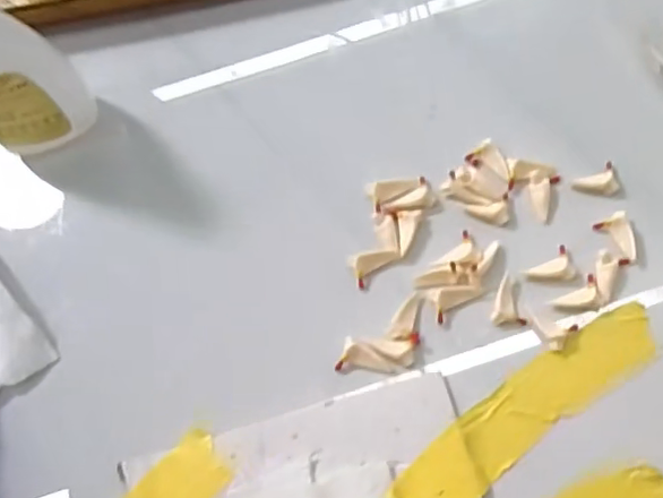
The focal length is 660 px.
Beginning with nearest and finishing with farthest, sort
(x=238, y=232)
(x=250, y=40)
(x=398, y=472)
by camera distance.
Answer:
(x=398, y=472) → (x=238, y=232) → (x=250, y=40)

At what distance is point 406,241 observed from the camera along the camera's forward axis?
20.9 cm

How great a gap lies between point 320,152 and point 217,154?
0.035 metres

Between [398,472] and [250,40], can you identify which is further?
[250,40]

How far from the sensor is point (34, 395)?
20.8 cm

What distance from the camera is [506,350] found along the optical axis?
0.626 feet

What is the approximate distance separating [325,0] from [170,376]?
14.5cm

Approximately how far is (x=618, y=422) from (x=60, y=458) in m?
0.165

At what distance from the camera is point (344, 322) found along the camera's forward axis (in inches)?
7.92

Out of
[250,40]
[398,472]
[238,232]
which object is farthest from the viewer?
[250,40]

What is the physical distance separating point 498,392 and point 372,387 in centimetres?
3.7

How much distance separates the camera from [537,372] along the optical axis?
18.6cm

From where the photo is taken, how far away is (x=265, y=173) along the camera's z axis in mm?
228

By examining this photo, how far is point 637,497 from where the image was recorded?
0.169 metres

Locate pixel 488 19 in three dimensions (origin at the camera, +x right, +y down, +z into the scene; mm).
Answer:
(57, -81, 237)

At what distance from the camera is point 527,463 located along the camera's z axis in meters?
0.178

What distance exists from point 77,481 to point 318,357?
0.081 m

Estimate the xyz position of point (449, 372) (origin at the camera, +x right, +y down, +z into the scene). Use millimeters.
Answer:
(36, 37, 191)

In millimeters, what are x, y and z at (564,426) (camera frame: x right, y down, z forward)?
(67, 51, 179)

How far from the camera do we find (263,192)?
0.739 feet

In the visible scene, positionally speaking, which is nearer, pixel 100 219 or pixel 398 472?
pixel 398 472
